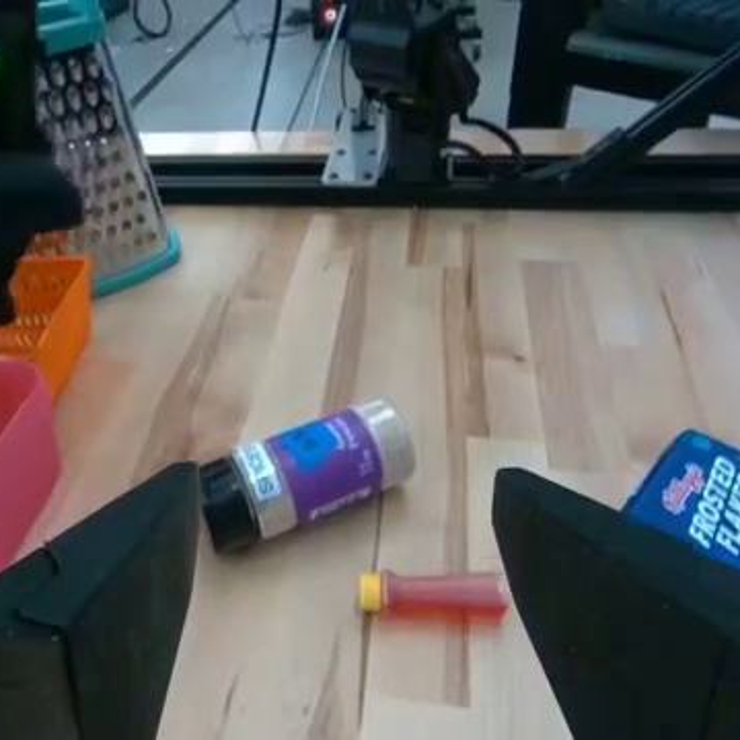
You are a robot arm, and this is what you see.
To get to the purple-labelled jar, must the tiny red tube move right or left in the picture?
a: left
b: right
a: left
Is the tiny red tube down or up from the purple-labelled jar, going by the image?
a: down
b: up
a: down
